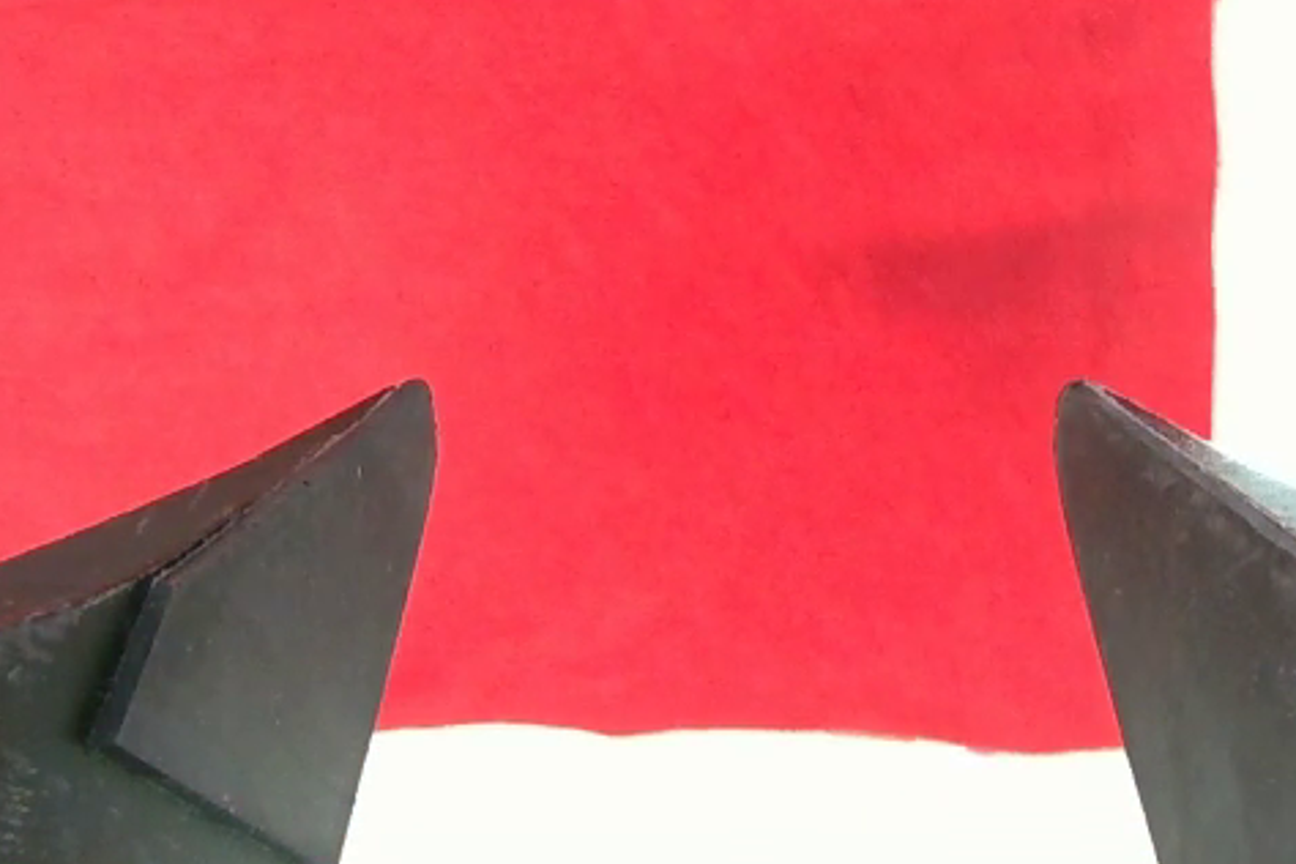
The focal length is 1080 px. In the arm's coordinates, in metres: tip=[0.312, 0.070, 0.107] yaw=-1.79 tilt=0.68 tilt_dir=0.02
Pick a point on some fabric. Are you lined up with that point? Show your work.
Fabric: pixel (649, 31)
Spot straight below the gripper: (828, 269)
Error right in the image ≈ -0.040 m
Error up in the image ≈ 0.052 m
Image right, in the arm's axes = (cos(yaw), sin(yaw)) = (cos(-1.79), sin(-1.79)) = (-0.217, -0.976)
Image up, in the arm's axes = (-sin(yaw), cos(yaw)) = (0.976, -0.217)
Move = error right * image right + error up * image up = -0.040 * (-0.217, -0.976) + 0.052 * (0.976, -0.217) = (0.059, 0.028) m
Target = tip + move = (0.312, 0.070) + (0.059, 0.028) = (0.371, 0.098) m
Distance to move = sqrt(0.059^2 + 0.028^2) = 0.065 m
Lined up (within 0.02 m)? 0.065 >= 0.02, so no
